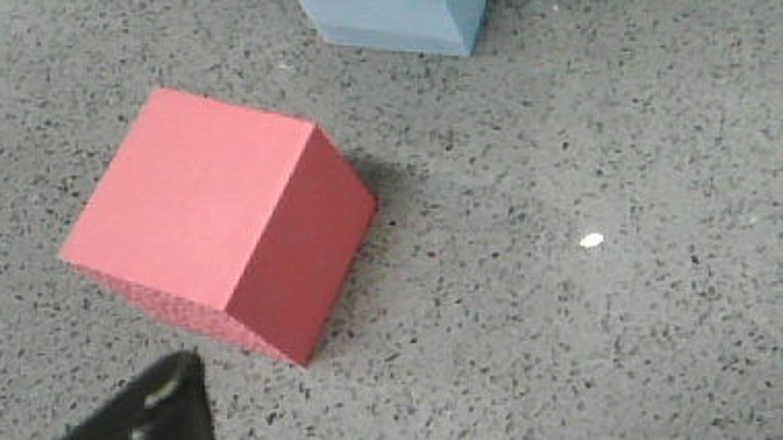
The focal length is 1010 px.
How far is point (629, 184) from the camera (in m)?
0.343
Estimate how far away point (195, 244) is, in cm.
29.6
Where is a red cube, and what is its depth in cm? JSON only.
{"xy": [226, 217], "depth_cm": 29.8}
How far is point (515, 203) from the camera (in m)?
0.348
